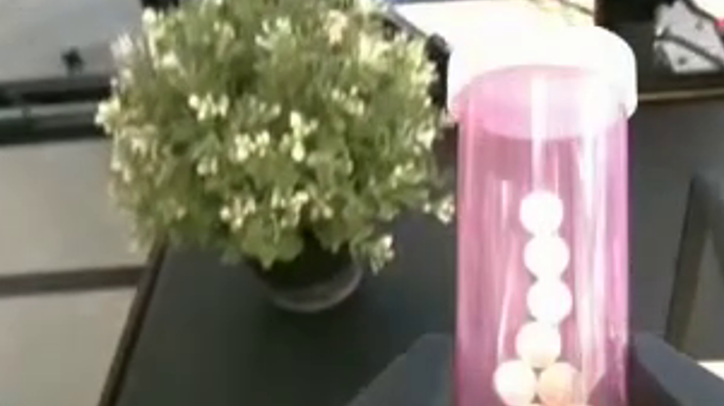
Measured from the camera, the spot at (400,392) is 8.5 centimetres away.
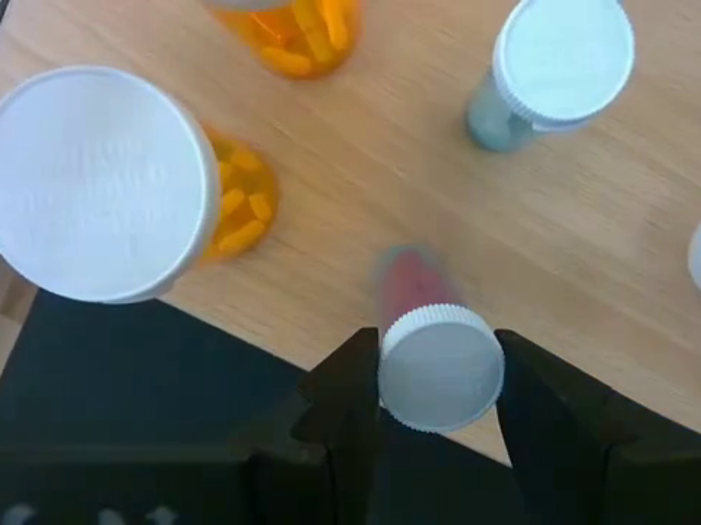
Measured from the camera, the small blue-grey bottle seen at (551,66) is 8.6 centimetres away.
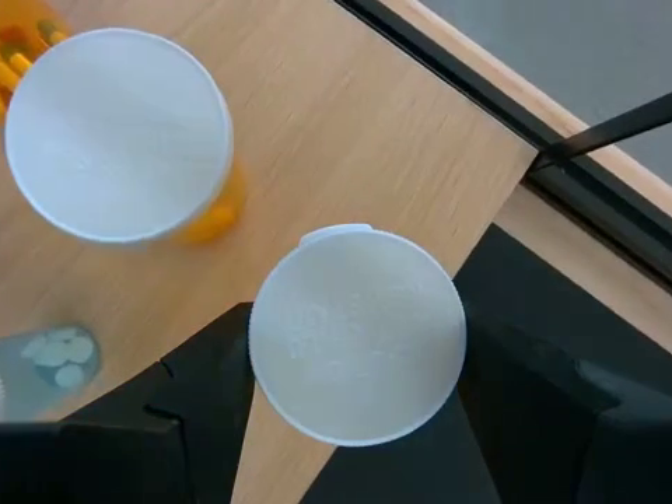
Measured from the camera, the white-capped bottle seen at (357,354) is 9.4 centimetres away.
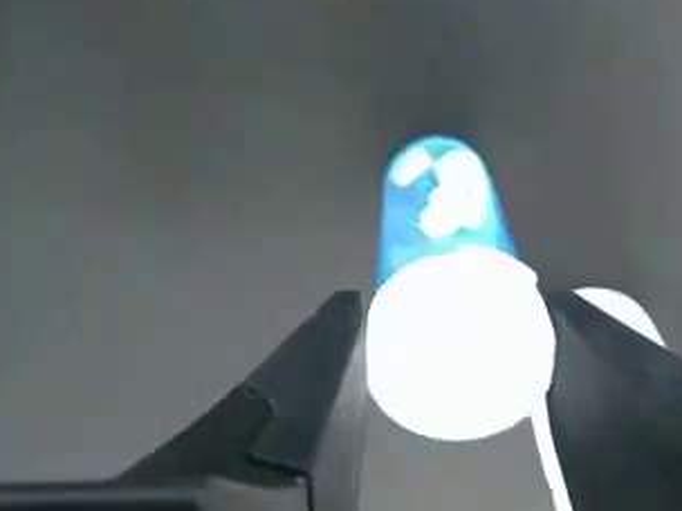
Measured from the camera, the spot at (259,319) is 18.3 centimetres away.
